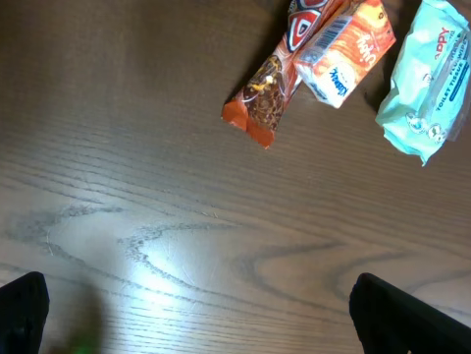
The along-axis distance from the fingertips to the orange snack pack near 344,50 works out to 0.184 metres.
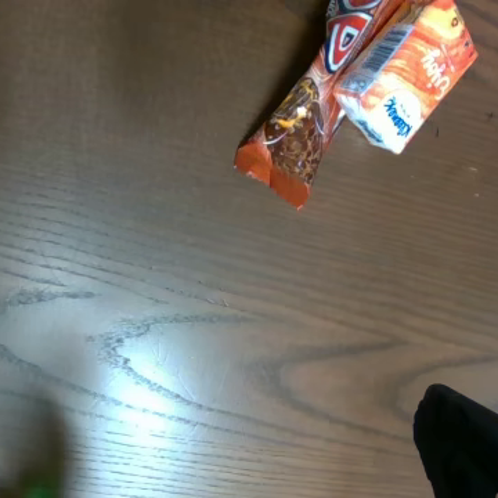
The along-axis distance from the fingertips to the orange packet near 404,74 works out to 0.180 metres.
